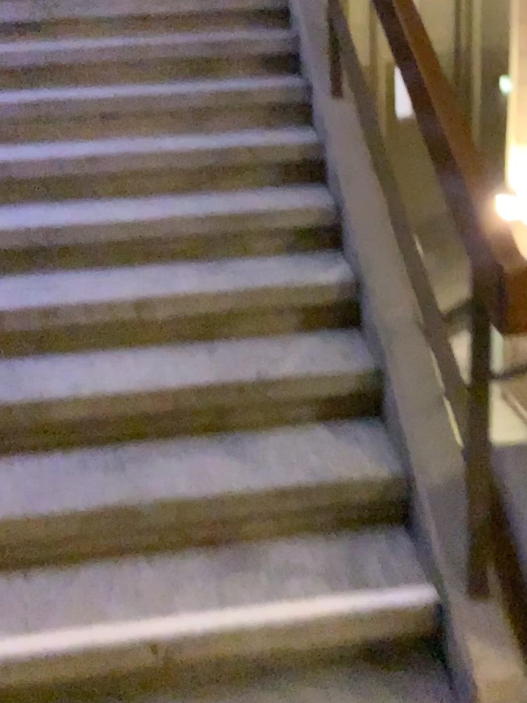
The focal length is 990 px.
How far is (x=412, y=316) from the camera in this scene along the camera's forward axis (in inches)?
94.5

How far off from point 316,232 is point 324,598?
1.32 m

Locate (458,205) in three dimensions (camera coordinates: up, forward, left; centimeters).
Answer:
(27, 179, -36)

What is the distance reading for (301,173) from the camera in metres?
3.33

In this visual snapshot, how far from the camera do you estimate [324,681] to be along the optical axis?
2121 millimetres

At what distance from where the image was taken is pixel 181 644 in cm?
211

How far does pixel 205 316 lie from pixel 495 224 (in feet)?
4.22

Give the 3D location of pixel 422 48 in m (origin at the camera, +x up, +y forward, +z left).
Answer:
(0.65, 2.11, -0.34)

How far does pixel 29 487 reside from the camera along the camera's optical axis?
243cm

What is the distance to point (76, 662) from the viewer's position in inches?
81.8

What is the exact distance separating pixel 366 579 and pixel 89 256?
136cm

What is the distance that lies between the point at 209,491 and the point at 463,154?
1.00 m

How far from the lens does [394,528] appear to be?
92.2 inches

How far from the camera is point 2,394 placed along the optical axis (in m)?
2.57

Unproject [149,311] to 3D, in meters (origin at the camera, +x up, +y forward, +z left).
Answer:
(0.11, 2.84, 0.32)

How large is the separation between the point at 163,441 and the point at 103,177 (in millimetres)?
1179

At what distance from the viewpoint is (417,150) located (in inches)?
91.0
